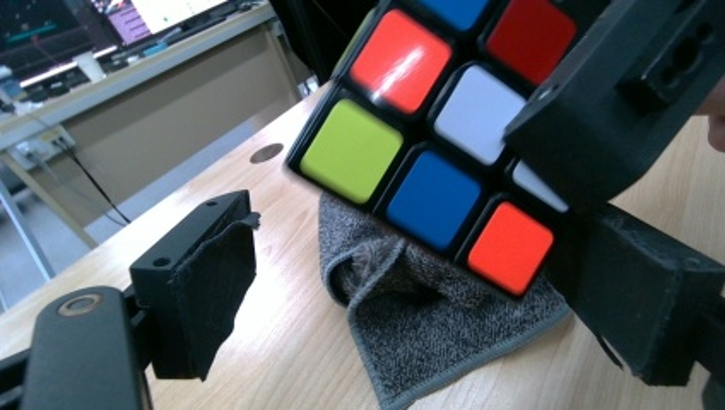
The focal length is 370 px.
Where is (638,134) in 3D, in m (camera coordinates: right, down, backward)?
(0.060, -0.015, -0.079)

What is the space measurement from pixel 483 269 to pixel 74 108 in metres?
1.54

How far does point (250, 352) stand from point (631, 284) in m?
0.22

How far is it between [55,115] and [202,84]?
52.7 centimetres

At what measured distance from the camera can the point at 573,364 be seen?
17.2cm

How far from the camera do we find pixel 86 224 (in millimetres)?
1335

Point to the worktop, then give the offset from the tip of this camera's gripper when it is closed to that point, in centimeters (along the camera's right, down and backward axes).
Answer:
(282, 340), offset (-6.0, 8.2, -12.5)

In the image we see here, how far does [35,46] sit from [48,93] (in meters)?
0.26

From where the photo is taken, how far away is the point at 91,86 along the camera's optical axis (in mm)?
1258

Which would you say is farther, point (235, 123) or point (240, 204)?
point (235, 123)

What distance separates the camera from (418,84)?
3.92 inches

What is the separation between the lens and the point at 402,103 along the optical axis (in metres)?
0.10

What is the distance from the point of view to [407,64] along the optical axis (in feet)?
0.33

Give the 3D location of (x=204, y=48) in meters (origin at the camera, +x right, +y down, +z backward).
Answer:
(-0.638, -0.637, -1.507)

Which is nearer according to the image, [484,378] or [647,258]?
[647,258]

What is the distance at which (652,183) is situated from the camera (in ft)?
0.80

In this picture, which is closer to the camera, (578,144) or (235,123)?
(578,144)

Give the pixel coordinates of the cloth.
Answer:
[428,299]

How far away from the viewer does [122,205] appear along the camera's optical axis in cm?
140.6
